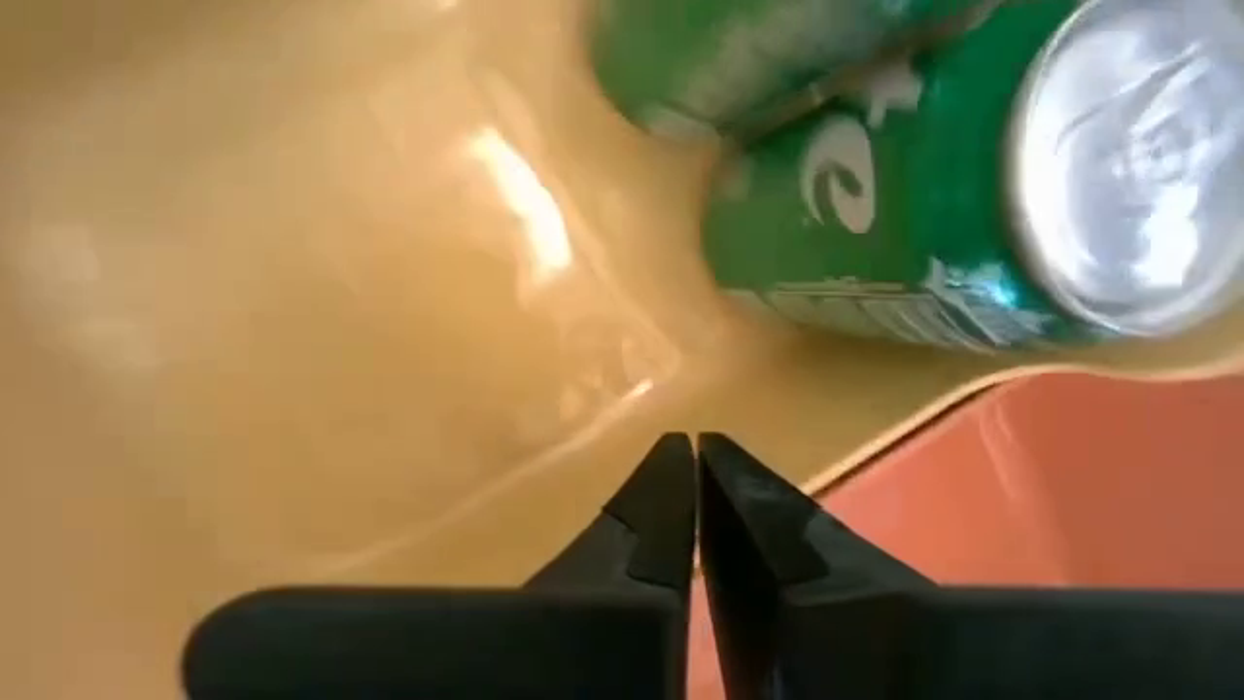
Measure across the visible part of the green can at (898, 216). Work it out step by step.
Real span ≈ 5.2 cm
Edge pixels: (884, 68), (911, 341)
Span in the image = √((911 − 884)² + (341 − 68)²) = 274 px
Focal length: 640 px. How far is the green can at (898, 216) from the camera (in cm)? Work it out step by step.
Depth = focal length × real span / span in the image = 640 × 5.2 / 274 = 12.1 cm
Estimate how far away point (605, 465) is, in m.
0.196
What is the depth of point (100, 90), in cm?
15.4
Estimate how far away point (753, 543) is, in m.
0.069
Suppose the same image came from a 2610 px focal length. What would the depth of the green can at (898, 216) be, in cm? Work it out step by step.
Depth = focal length × real span / span in the image = 2610 × 5.2 / 274 = 49.5 cm
